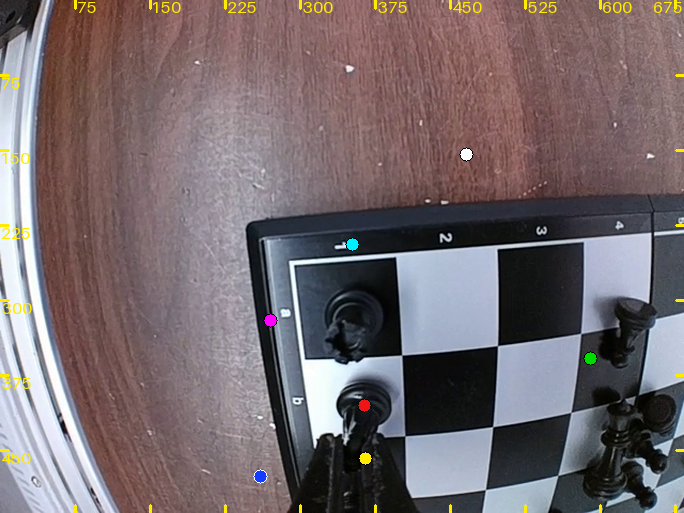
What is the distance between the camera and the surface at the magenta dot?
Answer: 114 mm
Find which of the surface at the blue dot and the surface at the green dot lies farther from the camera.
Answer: The surface at the blue dot
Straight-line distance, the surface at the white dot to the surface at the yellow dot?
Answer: 99 mm
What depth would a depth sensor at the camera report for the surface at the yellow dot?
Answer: 78 mm
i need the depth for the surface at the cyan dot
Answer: 109 mm
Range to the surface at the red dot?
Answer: 107 mm
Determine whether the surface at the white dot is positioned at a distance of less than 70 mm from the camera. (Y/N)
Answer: N
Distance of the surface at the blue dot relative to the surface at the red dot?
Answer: 79 mm
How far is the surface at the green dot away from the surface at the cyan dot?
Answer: 93 mm
